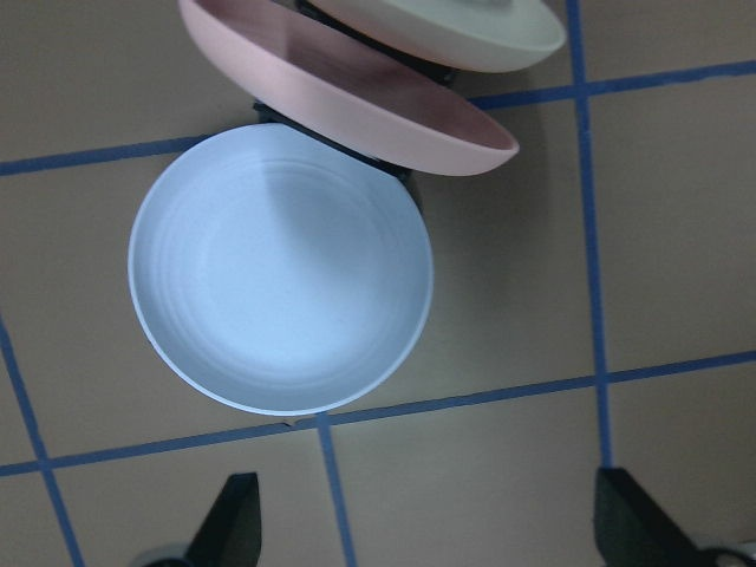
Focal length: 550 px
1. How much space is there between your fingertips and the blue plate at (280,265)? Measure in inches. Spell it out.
eleven inches
